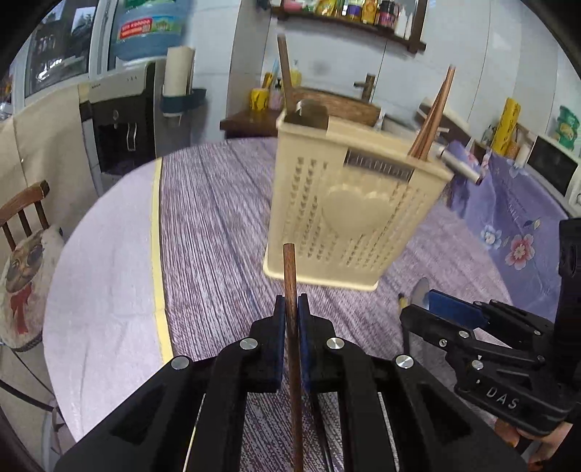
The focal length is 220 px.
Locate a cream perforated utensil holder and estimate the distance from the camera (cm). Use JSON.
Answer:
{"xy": [341, 214], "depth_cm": 17.0}

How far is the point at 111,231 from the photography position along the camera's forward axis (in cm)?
23.0

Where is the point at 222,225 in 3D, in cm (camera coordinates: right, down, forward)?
(-8.8, -2.3, 27.5)

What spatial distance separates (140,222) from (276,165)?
22.1 cm

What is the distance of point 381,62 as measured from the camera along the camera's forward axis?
764 mm

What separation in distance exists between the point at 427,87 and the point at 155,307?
4.459 ft

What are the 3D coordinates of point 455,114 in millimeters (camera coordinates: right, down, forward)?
(784, -616, 706)

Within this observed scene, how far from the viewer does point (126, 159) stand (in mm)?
607

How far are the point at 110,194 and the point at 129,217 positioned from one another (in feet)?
0.319

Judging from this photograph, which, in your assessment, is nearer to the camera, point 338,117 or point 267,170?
point 267,170

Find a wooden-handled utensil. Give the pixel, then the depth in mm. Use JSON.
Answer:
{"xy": [286, 84], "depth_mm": 159}

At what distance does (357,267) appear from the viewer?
0.709 ft

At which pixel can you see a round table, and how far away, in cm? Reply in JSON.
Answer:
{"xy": [108, 254], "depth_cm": 20.5}

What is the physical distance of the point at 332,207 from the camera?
16.5 centimetres

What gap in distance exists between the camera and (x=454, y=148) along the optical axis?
648 millimetres

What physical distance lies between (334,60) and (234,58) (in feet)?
1.712

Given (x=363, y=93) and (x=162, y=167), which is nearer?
(x=162, y=167)

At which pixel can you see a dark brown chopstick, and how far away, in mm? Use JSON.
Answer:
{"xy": [290, 275], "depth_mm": 129}

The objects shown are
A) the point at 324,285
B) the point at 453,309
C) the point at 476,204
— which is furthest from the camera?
the point at 476,204

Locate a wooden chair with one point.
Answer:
(25,214)

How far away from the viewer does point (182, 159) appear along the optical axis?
1.313 feet

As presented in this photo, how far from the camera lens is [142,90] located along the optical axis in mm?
418
